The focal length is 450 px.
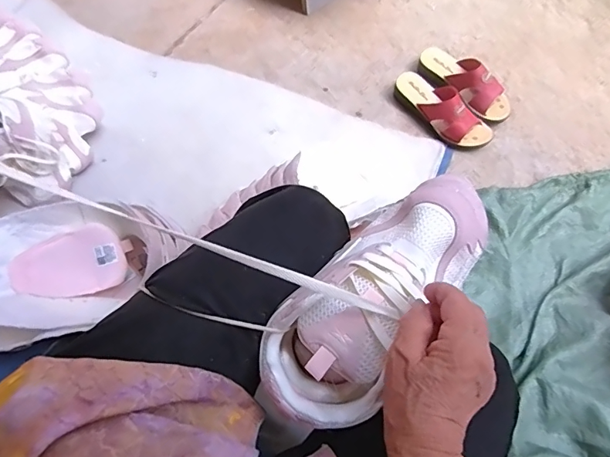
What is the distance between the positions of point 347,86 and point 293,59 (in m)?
0.145

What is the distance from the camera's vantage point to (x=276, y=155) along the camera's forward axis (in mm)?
948

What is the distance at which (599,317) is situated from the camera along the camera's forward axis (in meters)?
0.773

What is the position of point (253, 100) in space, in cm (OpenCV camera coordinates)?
(-11.1, -27.7, 96.6)

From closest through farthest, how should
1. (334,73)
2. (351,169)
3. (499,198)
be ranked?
(351,169)
(499,198)
(334,73)

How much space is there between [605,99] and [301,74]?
2.269 feet

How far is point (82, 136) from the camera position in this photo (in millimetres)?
897

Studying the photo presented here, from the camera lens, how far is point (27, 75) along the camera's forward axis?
84.4 cm

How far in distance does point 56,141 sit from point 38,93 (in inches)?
3.99

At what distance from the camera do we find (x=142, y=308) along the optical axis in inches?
15.08

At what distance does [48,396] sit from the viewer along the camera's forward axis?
0.308 meters

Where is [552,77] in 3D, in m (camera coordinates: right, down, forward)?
(0.569, -0.347, 1.026)

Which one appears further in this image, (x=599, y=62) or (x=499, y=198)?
(x=599, y=62)

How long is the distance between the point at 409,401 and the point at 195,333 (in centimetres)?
18.1

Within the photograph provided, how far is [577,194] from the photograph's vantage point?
2.943 feet

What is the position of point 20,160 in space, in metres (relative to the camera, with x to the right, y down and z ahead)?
(-0.503, -0.119, 0.789)

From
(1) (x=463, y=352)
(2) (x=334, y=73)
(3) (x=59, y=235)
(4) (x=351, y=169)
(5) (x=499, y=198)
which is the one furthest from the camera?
(2) (x=334, y=73)

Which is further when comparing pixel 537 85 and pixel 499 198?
pixel 537 85

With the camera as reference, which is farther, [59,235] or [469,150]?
[469,150]

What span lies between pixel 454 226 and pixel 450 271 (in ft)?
0.157

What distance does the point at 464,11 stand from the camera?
1.123 metres

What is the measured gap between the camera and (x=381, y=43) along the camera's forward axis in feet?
3.460

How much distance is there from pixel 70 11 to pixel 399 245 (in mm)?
1062
